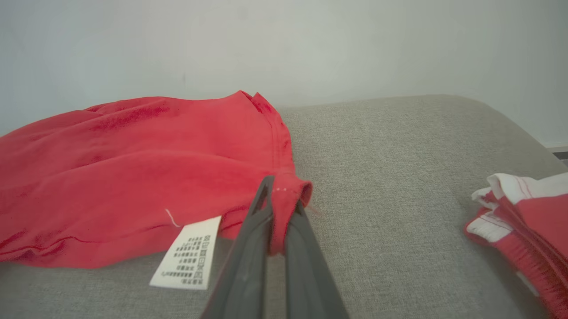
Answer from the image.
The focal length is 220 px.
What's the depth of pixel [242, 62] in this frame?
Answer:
approx. 39.2 cm
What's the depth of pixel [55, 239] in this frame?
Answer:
approx. 15.4 cm
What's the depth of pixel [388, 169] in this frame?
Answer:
approx. 20.2 cm
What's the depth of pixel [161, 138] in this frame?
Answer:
approx. 22.8 cm
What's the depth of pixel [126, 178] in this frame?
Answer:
approx. 16.1 cm
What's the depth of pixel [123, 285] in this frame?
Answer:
approx. 14.6 cm
